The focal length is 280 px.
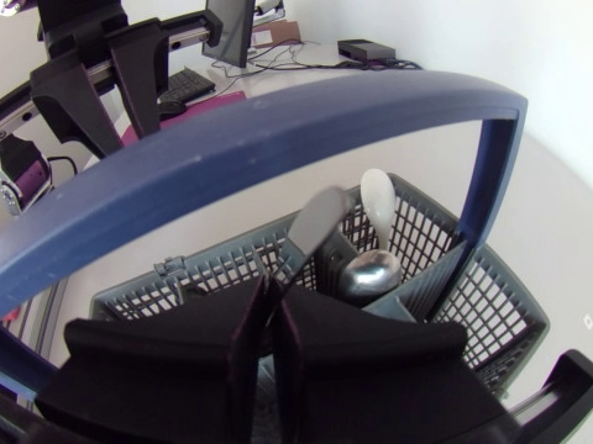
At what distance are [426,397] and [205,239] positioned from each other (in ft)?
1.042

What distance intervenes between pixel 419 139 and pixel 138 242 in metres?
0.469

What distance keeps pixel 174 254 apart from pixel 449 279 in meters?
0.287

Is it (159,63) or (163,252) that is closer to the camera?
(159,63)

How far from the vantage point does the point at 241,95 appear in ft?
2.214

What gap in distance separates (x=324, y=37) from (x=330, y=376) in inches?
66.75

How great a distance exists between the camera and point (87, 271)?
11.84 inches

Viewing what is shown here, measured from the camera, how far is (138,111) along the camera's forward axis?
104 mm

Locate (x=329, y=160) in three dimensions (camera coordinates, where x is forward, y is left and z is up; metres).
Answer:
(0.417, -0.050, 0.092)

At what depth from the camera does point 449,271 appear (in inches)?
5.92

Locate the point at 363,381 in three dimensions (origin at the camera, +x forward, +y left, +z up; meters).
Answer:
(0.042, -0.012, -0.028)

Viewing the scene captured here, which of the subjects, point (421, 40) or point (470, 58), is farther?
point (421, 40)

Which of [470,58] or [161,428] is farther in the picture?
[470,58]

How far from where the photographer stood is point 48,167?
272 millimetres

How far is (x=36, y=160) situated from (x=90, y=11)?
0.954 feet

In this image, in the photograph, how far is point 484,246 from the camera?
0.137 meters

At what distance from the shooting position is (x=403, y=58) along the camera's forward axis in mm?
793

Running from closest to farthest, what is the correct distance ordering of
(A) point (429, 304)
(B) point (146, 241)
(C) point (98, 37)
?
1. (C) point (98, 37)
2. (A) point (429, 304)
3. (B) point (146, 241)

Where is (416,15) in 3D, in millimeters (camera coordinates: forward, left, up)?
(625, -387, 616)

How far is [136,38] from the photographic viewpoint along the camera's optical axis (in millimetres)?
104

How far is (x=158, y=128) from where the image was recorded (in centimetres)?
10.9

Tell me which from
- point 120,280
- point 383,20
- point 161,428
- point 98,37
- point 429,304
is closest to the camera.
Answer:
point 161,428

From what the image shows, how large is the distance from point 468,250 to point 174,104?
0.729 m
